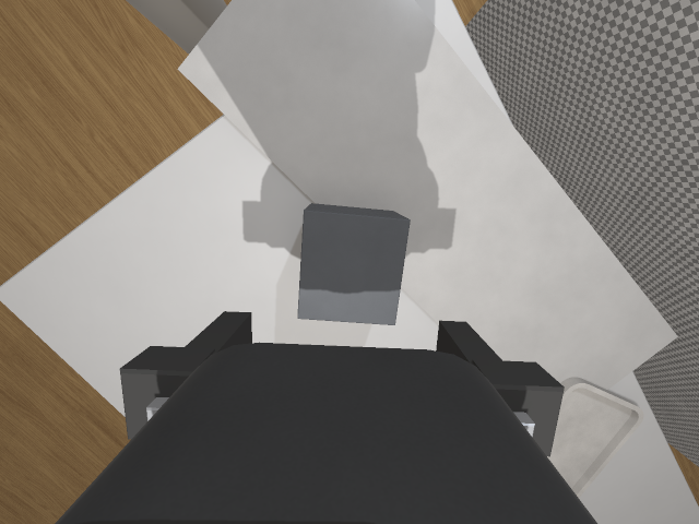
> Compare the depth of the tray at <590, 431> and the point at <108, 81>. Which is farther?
The point at <108, 81>.
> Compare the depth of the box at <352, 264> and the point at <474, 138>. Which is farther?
The point at <474, 138>.
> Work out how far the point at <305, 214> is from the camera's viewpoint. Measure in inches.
Around 10.0 inches.
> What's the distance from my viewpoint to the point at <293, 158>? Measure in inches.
Around 12.6 inches.
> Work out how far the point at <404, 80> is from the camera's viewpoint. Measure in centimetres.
Around 30.5 centimetres.
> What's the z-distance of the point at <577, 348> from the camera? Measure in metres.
Around 0.390 metres.
